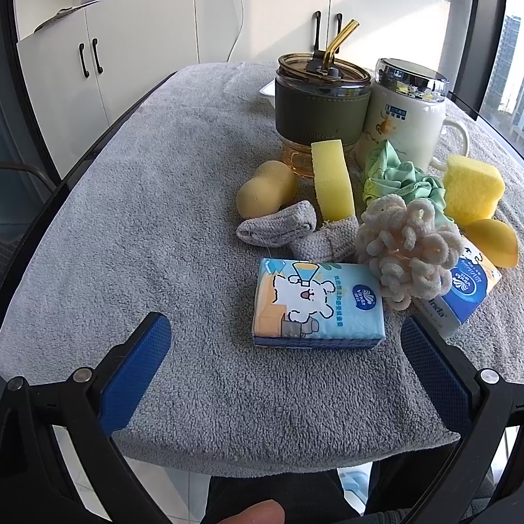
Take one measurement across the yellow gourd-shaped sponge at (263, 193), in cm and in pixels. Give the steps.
True size ≈ 5.7 cm
Edges: (240, 215), (290, 169)
Size in pixels = √((290 − 240)² + (215 − 169)²) = 68 px
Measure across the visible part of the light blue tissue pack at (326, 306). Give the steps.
True size ≈ 7.5 cm
Edges: (254, 301), (382, 310)
Size in pixels = √((382 − 254)² + (310 − 301)²) = 128 px
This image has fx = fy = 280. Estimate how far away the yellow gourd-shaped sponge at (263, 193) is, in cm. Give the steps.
Depth = focal length × true size ÷ size in pixels = 280 × 5.7 ÷ 68 = 23.5 cm
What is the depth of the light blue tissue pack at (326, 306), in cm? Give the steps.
Depth = focal length × true size ÷ size in pixels = 280 × 7.5 ÷ 128 = 16.4 cm
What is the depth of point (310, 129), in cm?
23.1
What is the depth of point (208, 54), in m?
0.690
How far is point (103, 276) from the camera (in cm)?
19.2
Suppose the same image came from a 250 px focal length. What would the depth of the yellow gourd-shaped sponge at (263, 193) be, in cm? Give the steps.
Depth = focal length × true size ÷ size in pixels = 250 × 5.7 ÷ 68 = 21.0 cm
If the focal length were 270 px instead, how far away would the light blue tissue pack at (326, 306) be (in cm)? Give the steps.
Depth = focal length × true size ÷ size in pixels = 270 × 7.5 ÷ 128 = 15.8 cm
